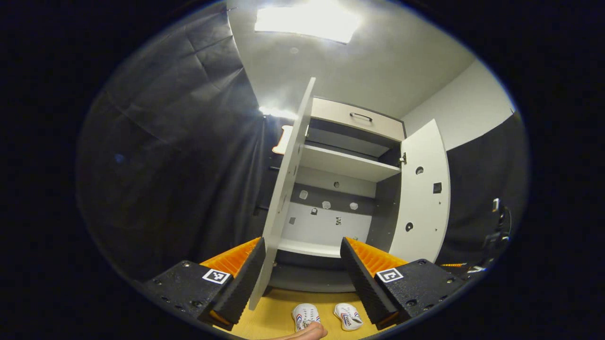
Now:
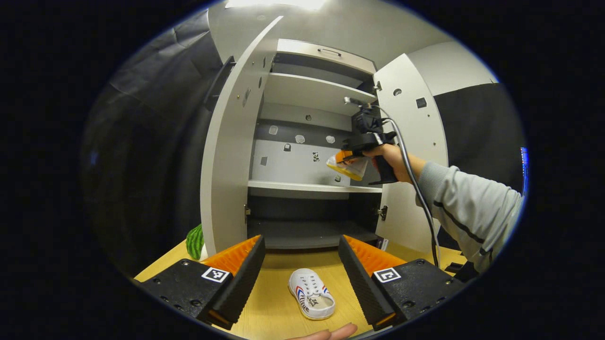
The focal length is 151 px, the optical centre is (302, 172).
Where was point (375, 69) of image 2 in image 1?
[404, 134]
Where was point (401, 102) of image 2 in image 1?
[420, 184]
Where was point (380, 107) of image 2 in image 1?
[401, 184]
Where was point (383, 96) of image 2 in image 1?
[406, 172]
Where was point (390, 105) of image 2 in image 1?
[410, 185]
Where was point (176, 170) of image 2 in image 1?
[210, 211]
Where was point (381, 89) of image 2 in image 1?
[406, 163]
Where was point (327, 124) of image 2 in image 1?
[353, 191]
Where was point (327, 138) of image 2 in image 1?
[351, 204]
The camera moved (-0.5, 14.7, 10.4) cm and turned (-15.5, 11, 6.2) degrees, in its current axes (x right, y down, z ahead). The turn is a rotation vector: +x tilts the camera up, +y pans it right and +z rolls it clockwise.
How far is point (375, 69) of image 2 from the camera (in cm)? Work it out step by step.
Match in image 1: (404, 134)
Lens distortion: too large to triangulate
Depth ≈ 52.8 cm
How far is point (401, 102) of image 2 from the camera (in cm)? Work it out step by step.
Match in image 1: (420, 184)
Lens distortion: too large to triangulate
Depth ≈ 37.8 cm
